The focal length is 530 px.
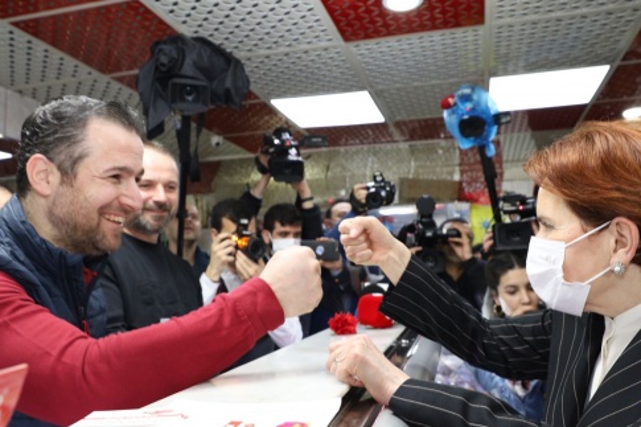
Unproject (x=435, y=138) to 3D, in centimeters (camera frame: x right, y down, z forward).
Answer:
(127, -83, 589)

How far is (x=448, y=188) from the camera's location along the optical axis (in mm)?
6475

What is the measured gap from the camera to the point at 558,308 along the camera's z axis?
1.29 meters

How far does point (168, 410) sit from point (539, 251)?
0.93m

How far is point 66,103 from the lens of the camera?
1456 mm

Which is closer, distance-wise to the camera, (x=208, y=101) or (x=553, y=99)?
(x=208, y=101)

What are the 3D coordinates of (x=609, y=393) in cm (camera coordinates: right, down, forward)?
(59, 37, 107)

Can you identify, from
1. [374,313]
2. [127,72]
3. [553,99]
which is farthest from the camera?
[553,99]

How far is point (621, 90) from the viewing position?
440cm

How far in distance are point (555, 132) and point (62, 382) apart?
5.60m

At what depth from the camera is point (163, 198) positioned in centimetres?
235

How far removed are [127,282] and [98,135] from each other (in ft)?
2.44

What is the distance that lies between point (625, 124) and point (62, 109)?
1392 mm

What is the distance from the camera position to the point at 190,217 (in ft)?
13.1

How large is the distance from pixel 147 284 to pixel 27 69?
2.37 m

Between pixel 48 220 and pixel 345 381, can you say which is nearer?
pixel 345 381

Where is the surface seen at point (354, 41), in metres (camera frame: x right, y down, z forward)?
(0.21, -1.06, 3.33)

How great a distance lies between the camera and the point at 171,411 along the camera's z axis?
2.78 feet

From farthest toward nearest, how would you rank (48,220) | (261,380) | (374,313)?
(374,313), (48,220), (261,380)

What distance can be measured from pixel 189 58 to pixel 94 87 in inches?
57.0

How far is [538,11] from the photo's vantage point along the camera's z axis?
3002 mm

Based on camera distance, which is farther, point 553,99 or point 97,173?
point 553,99

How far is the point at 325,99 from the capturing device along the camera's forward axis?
14.4 ft
